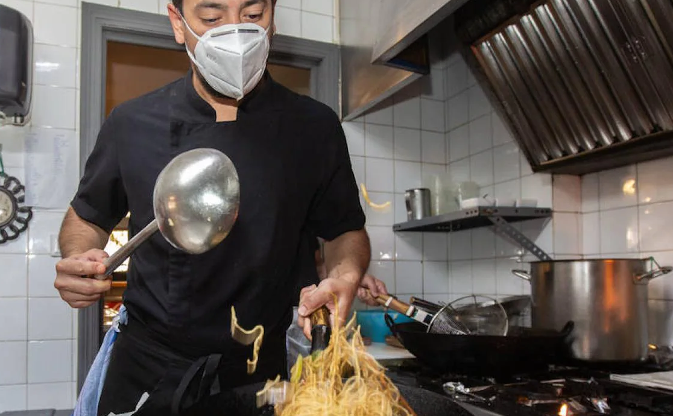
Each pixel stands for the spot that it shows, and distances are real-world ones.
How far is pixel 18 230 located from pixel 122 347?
4.23ft

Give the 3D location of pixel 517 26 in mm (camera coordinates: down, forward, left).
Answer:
(-725, 2566, -708)

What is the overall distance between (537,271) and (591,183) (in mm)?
608

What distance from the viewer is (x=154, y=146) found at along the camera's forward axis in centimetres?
160

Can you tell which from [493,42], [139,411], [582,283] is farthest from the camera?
[493,42]

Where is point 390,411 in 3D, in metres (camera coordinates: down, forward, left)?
(0.42, 1.23, -0.11)

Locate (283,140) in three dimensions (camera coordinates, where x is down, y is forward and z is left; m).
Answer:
(-0.19, 1.66, 0.15)

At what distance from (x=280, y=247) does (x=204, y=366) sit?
370 millimetres

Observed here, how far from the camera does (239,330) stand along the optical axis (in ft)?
4.29

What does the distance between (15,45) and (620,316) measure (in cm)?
252

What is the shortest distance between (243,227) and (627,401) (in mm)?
1163

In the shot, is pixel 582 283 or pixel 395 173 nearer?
pixel 582 283

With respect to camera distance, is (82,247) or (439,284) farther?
(439,284)

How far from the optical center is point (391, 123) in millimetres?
3440

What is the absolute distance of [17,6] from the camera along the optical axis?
2616 mm

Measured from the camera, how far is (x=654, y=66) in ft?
7.30

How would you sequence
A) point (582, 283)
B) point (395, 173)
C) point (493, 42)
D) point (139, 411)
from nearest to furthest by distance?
point (139, 411) < point (582, 283) < point (493, 42) < point (395, 173)

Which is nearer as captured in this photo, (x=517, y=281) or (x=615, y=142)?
(x=615, y=142)

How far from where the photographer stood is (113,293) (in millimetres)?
4018

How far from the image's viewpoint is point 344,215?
175cm

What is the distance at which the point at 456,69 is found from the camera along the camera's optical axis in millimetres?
3574

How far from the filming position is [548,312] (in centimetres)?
234

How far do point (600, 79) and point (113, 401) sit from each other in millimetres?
2055
